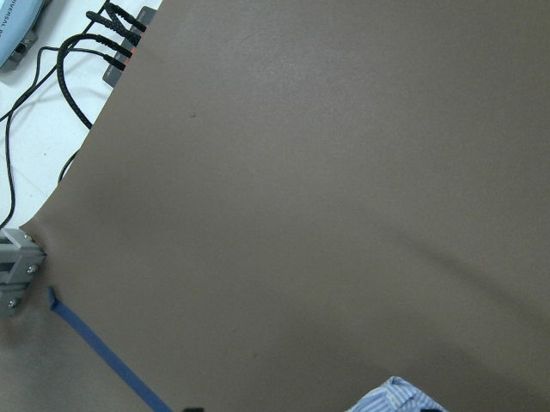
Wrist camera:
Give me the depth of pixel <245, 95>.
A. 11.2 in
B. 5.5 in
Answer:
A
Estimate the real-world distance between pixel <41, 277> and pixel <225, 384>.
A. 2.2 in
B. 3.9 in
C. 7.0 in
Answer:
C
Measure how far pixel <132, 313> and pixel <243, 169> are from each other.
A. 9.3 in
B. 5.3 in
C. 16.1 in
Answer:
B
